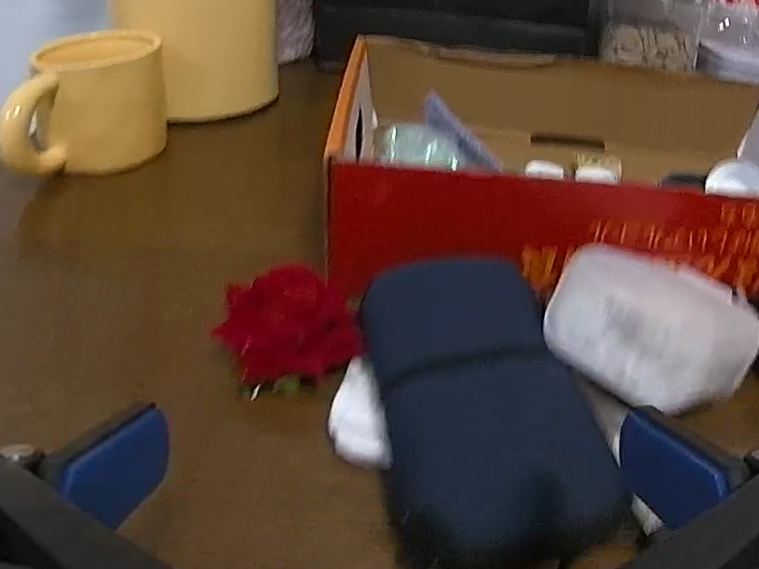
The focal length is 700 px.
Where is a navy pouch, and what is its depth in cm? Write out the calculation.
Pixel: (480, 414)
Edge pixels: (388, 441), (580, 387)
Span in the image = sqrt((580 - 388)^2 + (441 - 387)^2) = 199 px
True span ≈ 6.7 cm
Distance = focal length * true span / span in the image = 700 * 6.7 / 199 = 23.6 cm
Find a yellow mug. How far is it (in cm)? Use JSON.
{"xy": [92, 116], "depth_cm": 41.3}
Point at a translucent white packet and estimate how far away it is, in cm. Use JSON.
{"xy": [653, 335], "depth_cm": 22.3}
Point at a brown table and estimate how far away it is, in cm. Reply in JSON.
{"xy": [22, 302], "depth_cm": 30.8}
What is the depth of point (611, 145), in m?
0.522
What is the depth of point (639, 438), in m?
0.132
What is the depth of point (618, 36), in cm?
63.2
